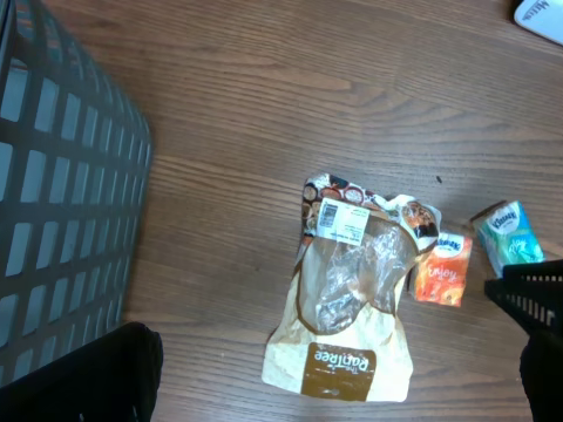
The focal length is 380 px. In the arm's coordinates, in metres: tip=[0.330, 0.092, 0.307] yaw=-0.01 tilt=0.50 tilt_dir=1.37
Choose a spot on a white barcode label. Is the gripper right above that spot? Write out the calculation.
White barcode label: at (343, 217)
Where the gripper would land: (307, 255)
Gap right in the picture ~ 0.035 m
Gap up in the picture ~ 0.038 m
Picture right, in the arm's axes = (cos(yaw), sin(yaw)) = (cos(-0.01), sin(-0.01)) = (1.000, -0.010)
Picture up, in the arm's axes = (-sin(yaw), cos(yaw)) = (0.010, 1.000)
Move = gap right * picture right + gap up * picture up = 0.035 * (1.000, -0.010) + 0.038 * (0.010, 1.000) = (0.035, 0.038) m
Goal = tip + move = (0.330, 0.092) + (0.035, 0.038) = (0.365, 0.130) m
Distance to move = sqrt(0.035**2 + 0.038**2) = 0.052 m
Lined up (within 0.02 m)? 0.052 >= 0.02, so no
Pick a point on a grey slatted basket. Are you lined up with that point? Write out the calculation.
Grey slatted basket: at (56, 140)
Where the gripper would land: (307, 255)
Gap right in the picture ~ -0.142 m
Gap up in the picture ~ 0.076 m
Picture right, in the arm's axes = (cos(yaw), sin(yaw)) = (cos(-0.01), sin(-0.01)) = (1.000, -0.010)
Picture up, in the arm's axes = (-sin(yaw), cos(yaw)) = (0.010, 1.000)
Move = gap right * picture right + gap up * picture up = -0.142 * (1.000, -0.010) + 0.076 * (0.010, 1.000) = (-0.141, 0.077) m
Goal = tip + move = (0.330, 0.092) + (-0.141, 0.077) = (0.189, 0.169) m
Distance to move = sqrt((-0.141)**2 + 0.077**2) = 0.161 m
Lined up (within 0.02 m)? 0.161 >= 0.02, so no
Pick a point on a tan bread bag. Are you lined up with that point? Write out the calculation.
Tan bread bag: at (338, 355)
Where the gripper would land: (307, 255)
Gap right in the picture ~ 0.031 m
Gap up in the picture ~ -0.098 m
Picture right, in the arm's axes = (cos(yaw), sin(yaw)) = (cos(-0.01), sin(-0.01)) = (1.000, -0.010)
Picture up, in the arm's axes = (-sin(yaw), cos(yaw)) = (0.010, 1.000)
Move = gap right * picture right + gap up * picture up = 0.031 * (1.000, -0.010) + (-0.098) * (0.010, 1.000) = (0.030, -0.098) m
Goal = tip + move = (0.330, 0.092) + (0.030, -0.098) = (0.360, -0.006) m
Distance to move = sqrt(0.030**2 + (-0.098)**2) = 0.102 m
Lined up (within 0.02 m)? 0.102 >= 0.02, so no
